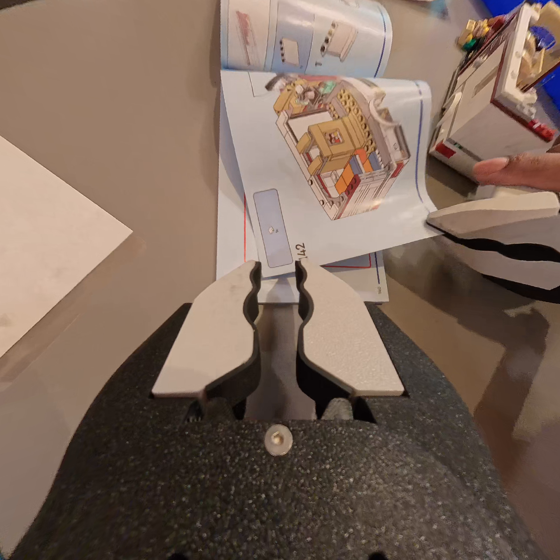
Say the depth of the brick model at pixel x=485, y=106.
About 6.9 inches from the camera.

Depth of the instruction booklet at pixel x=334, y=157 from the viewer?
That's 6.4 inches.

Is the blank sheet at pixel x=45, y=227 at a shallower depth than the tabletop at pixel x=121, y=121? (yes/no)
yes

Estimate, in the real 3D scene, the distance from the blank sheet at pixel x=45, y=227 to the instruction booklet at pixel x=334, y=157.
It's about 7.3 inches.

How far away from the viewer does point x=131, y=214 sit?
It's 6.0 inches away.

Ranking point x=339, y=254 and point x=473, y=198 by distance from the camera, which comes out farther?
Point x=473, y=198, I'd say.

